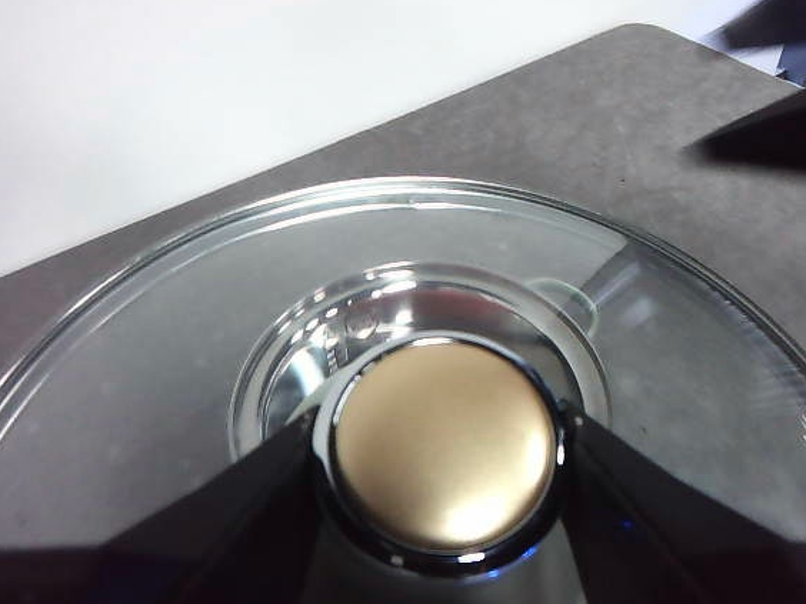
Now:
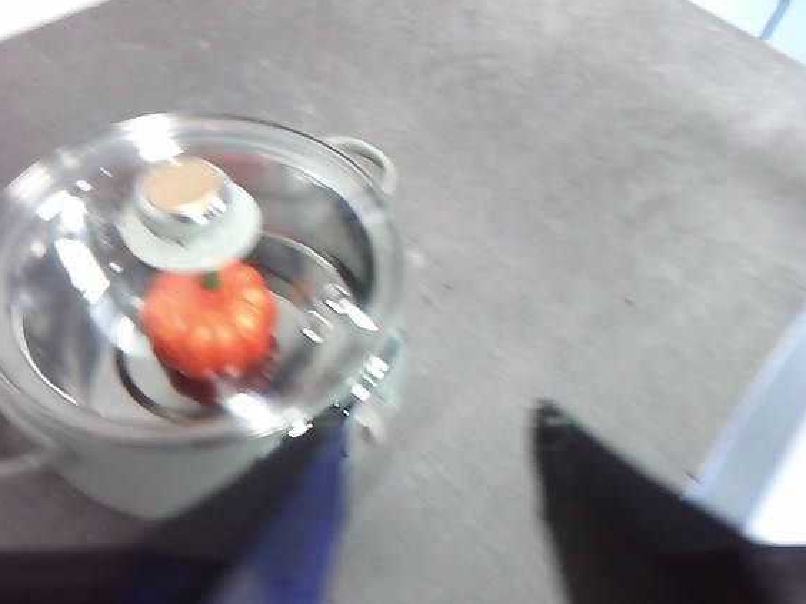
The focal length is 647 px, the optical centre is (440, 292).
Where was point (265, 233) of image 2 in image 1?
hidden
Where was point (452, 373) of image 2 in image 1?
hidden
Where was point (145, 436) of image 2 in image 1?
hidden
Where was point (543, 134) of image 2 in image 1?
[741, 268]
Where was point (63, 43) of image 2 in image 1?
[300, 181]
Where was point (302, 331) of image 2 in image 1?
hidden
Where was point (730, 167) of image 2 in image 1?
out of view
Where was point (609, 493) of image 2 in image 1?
on the gripper
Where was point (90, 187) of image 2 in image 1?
[331, 316]
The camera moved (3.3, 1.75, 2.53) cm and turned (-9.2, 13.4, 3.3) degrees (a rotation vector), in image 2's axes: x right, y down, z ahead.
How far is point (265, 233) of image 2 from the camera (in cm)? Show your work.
In image 1: hidden, so can't triangulate
Estimated depth ≈ 49.2 cm
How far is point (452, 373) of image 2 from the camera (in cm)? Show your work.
In image 1: hidden, so can't triangulate
Estimated depth ≈ 52.1 cm
